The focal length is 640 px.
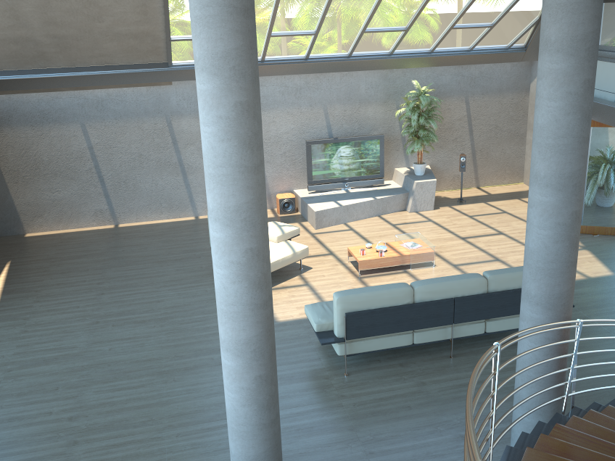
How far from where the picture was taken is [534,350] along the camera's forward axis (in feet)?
13.4

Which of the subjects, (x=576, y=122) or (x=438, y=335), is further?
(x=438, y=335)

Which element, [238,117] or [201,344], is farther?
[201,344]

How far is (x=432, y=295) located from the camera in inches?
276

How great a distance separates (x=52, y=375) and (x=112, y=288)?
2372 millimetres

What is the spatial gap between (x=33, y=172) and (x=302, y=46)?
17.8 feet

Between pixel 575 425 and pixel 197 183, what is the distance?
9189 mm

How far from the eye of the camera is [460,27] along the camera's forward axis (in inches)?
417

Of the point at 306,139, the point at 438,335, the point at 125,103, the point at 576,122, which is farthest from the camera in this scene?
the point at 306,139

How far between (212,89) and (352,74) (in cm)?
916

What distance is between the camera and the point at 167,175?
12332 millimetres

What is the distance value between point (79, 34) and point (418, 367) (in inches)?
261

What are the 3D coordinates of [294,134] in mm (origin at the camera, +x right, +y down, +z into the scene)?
(-249, -1891, 12638)

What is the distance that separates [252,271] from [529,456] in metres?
2.00

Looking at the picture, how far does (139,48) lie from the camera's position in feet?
32.6

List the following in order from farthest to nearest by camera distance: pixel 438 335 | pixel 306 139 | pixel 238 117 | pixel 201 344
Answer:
pixel 306 139
pixel 201 344
pixel 438 335
pixel 238 117

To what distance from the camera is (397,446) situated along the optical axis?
19.2 feet

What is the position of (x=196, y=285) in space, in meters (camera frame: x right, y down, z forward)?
(-1.64, 0.81, 9.51)

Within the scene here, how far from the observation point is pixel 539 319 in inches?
190

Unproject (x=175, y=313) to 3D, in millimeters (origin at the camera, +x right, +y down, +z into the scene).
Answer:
(-1758, 1109, 8645)

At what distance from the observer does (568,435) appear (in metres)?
4.31

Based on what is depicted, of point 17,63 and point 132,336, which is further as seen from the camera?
point 17,63

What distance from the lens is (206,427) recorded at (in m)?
6.25
